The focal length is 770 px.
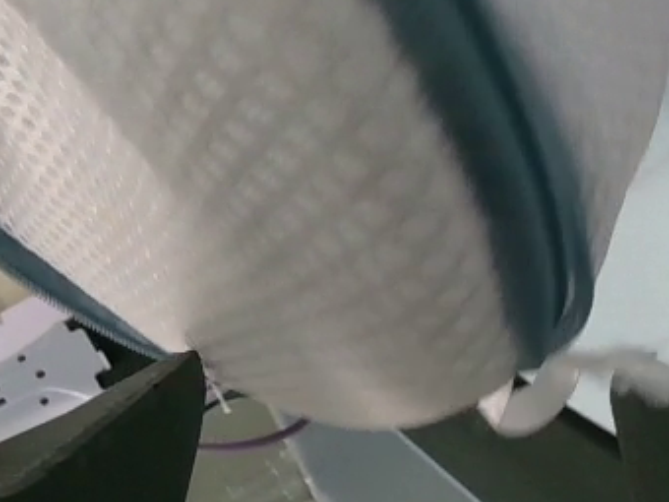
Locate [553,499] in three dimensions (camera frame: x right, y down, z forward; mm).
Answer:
(104, 119, 360)

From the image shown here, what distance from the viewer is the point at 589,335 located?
0.896 ft

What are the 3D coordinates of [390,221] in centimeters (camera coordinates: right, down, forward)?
(0.6, -0.3, 8.8)

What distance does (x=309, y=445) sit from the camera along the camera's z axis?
87.5 cm

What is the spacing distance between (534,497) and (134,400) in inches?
12.28

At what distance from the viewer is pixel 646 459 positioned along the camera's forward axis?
12.1cm

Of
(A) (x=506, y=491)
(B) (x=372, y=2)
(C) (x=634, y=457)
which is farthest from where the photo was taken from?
(A) (x=506, y=491)

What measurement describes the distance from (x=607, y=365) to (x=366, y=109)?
0.221 metres

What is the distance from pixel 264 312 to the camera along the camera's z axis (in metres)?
0.112

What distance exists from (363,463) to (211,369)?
567 millimetres

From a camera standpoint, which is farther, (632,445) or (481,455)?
(481,455)

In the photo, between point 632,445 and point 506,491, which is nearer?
point 632,445

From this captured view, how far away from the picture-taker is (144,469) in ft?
0.381

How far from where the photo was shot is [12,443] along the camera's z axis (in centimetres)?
10.0

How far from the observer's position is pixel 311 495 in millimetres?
1067

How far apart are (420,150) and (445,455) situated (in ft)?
1.365

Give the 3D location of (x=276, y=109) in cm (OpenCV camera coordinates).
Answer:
(-0.6, -1.5, 8.1)

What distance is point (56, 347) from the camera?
530 millimetres

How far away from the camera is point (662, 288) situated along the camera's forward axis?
0.226m

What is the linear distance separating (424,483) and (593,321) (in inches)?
12.14

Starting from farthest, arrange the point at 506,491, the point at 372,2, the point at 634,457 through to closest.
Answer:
the point at 506,491
the point at 634,457
the point at 372,2

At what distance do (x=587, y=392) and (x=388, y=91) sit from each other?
0.801 ft

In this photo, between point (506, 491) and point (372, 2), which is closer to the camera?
point (372, 2)
